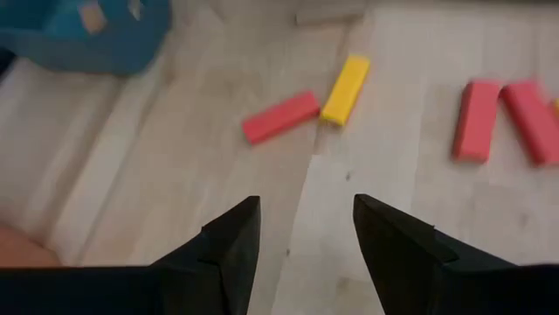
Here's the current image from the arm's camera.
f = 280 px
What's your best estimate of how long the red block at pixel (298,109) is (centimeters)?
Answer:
Approximately 7.5 cm.
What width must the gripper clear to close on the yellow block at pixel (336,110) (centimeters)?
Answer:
Something like 2.4 cm.
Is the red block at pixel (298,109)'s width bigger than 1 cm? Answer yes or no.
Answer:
Yes.
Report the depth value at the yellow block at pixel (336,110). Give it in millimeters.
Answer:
It's about 264 mm away.
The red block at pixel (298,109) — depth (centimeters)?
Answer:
27.1 cm or so.
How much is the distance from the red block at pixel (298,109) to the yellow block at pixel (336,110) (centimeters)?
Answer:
Straight line: 3.6 cm.
